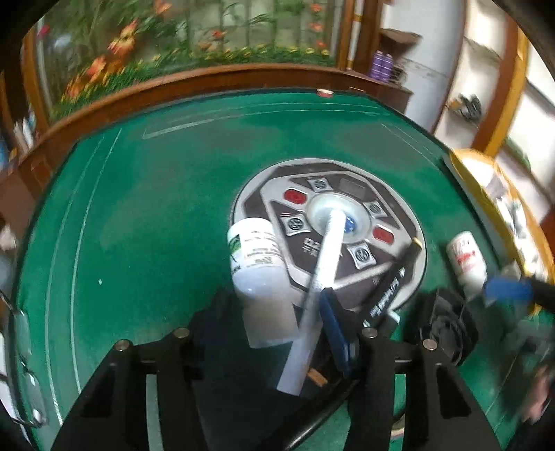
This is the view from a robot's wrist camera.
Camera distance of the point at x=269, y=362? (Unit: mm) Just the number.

112

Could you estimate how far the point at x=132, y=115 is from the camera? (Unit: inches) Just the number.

13.4

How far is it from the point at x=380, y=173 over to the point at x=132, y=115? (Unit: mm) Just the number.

500

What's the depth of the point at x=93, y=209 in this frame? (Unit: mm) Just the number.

177

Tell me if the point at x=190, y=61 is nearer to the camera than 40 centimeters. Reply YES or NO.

NO.

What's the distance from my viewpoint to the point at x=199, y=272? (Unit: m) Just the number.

0.147

